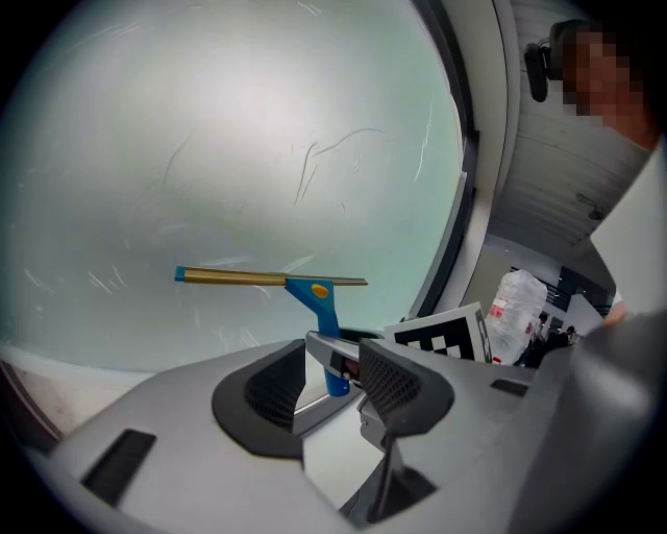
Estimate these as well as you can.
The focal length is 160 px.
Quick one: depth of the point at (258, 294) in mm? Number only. 206
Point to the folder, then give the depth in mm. not in this picture
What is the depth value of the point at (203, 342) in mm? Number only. 168
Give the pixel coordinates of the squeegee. (310, 292)
